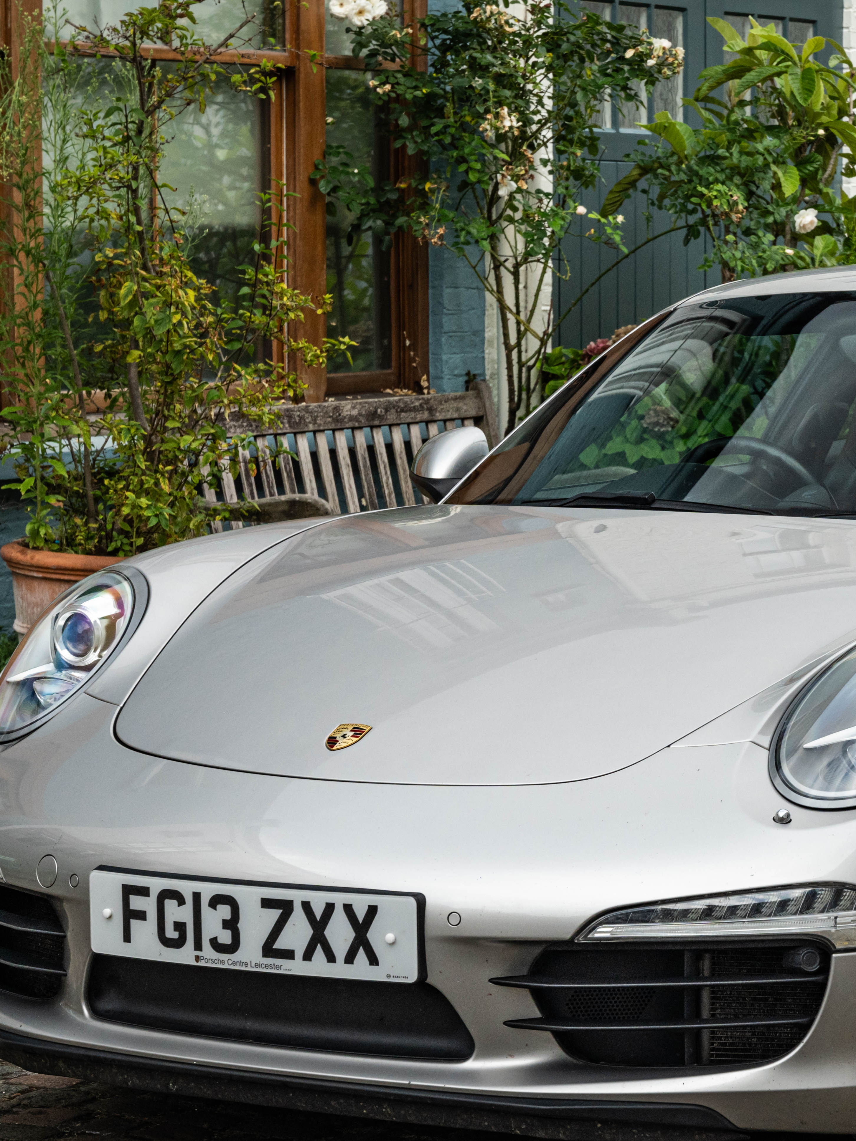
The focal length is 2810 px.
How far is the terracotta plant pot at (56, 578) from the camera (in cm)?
849.2
